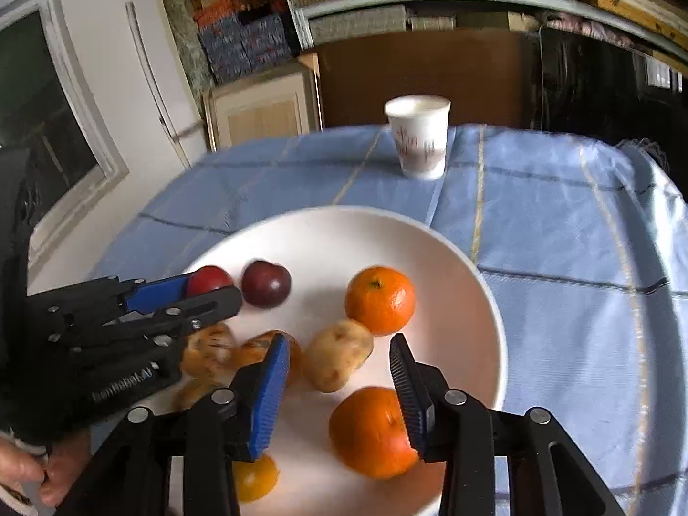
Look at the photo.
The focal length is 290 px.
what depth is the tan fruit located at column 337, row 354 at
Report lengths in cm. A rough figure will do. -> 15 centimeters
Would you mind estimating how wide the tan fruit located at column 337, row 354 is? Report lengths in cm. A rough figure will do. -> 3 centimeters
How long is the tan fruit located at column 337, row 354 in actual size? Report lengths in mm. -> 44 millimeters
